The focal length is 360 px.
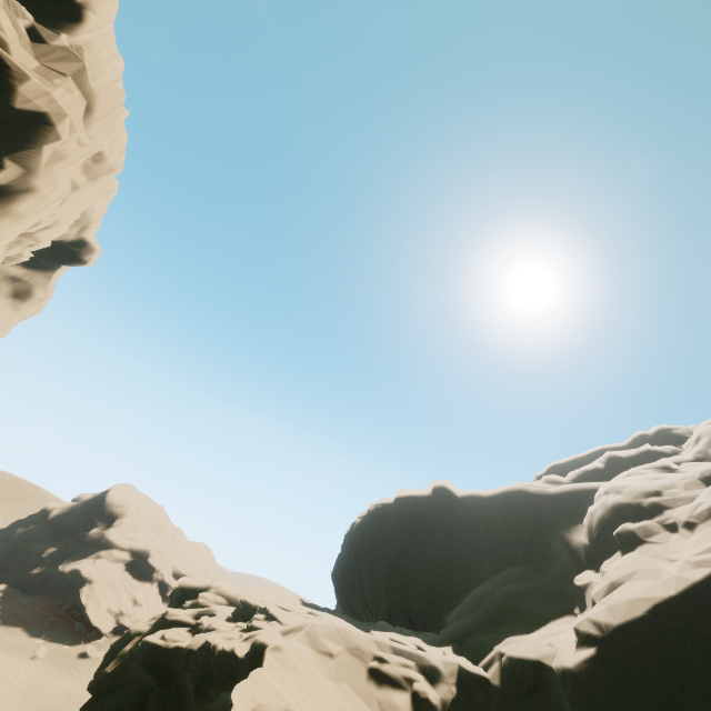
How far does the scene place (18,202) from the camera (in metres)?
22.0

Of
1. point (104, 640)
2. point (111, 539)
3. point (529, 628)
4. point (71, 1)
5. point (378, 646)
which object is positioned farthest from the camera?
point (111, 539)

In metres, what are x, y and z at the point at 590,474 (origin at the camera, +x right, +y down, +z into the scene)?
(20.17, 10.25, 30.52)

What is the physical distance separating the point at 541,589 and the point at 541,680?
7948 mm

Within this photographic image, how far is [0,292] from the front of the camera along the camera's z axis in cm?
3397

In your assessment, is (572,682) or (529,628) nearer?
(572,682)

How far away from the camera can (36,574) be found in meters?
59.4

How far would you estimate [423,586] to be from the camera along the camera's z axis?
29.4 metres

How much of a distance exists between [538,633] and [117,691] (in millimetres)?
19653

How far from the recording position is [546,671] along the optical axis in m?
13.5

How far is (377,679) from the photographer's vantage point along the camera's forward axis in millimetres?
12484

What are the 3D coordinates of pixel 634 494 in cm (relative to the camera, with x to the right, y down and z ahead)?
(1653, 825, 2103)

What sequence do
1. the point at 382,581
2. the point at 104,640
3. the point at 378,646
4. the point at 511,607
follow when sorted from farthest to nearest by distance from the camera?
the point at 104,640 > the point at 382,581 > the point at 511,607 > the point at 378,646

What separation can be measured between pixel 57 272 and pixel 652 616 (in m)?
50.7

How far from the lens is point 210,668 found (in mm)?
13742

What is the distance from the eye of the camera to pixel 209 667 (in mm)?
13766

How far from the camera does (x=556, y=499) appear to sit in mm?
27219

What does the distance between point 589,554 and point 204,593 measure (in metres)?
22.5

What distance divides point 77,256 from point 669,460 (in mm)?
55702

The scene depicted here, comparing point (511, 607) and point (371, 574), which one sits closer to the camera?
point (511, 607)

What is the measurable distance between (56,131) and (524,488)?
3895 centimetres

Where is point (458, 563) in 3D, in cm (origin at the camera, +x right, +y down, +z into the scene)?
(869, 1762, 3008)

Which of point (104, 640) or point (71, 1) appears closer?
point (71, 1)
